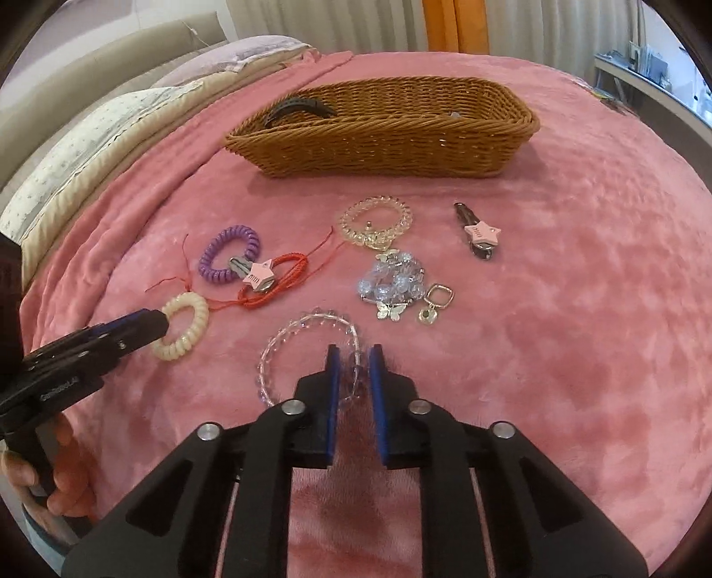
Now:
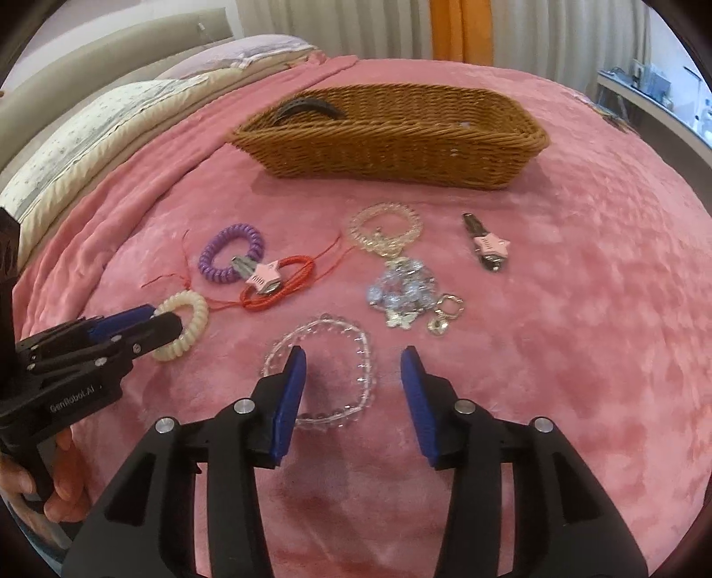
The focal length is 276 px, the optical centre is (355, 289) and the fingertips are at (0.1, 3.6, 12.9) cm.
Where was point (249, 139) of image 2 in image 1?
[242, 143]
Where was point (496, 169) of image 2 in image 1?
[487, 156]
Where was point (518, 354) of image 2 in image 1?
[509, 343]
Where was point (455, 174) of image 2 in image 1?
[444, 165]
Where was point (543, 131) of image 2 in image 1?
[532, 116]
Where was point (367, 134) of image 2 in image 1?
[355, 129]
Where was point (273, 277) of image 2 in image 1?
[267, 275]
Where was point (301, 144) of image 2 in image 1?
[292, 144]
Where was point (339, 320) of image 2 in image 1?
[330, 314]
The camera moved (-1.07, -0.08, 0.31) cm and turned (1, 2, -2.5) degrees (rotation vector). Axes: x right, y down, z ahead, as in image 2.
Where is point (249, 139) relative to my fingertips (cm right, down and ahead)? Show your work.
Match in image 1: (242, 143)
Lens distortion: too large to triangulate
Depth by eye ≈ 19.5 cm
Right of the camera ≈ -8.9 cm
Down from the camera ≈ -12.6 cm
Offset = (right, down, depth) - fingertips = (-8.9, -12.6, 19.5) - (0.1, 3.6, 12.9) = (-9.0, -16.2, 6.6) cm
Between the fingers? no
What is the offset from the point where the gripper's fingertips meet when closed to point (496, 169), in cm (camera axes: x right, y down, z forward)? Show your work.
Match in image 1: (487, 156)
Lens distortion: too large to triangulate
Depth by eye ≈ 17.7 cm
Right of the camera ≈ 10.9 cm
Down from the camera ≈ -9.3 cm
Offset = (right, down, depth) - fingertips = (10.9, -9.3, 17.7) - (0.1, 3.6, 12.9) = (10.8, -12.9, 4.8) cm
Between the fingers? no
